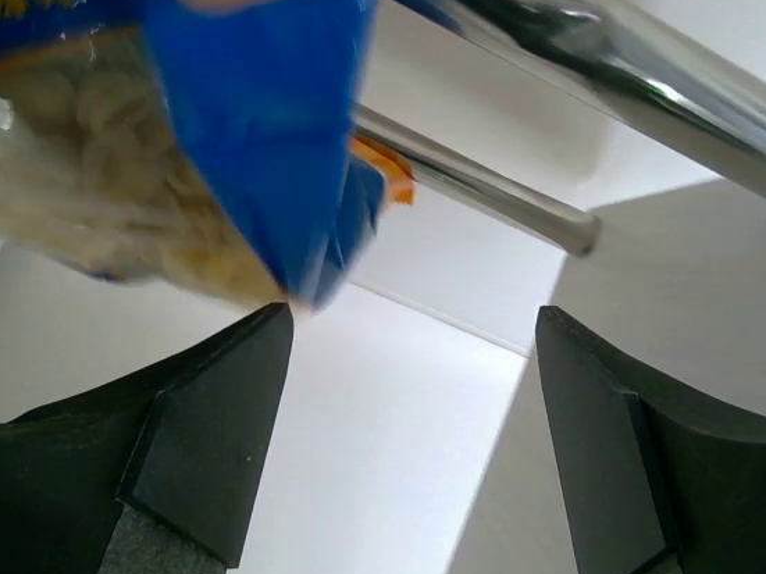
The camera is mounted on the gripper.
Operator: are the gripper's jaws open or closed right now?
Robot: they're open
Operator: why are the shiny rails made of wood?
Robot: they look like metal, not wood
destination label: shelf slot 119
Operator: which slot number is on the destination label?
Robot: the label says slot 119.
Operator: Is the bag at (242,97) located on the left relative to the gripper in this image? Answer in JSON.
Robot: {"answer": true}
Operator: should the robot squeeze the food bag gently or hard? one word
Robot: gently
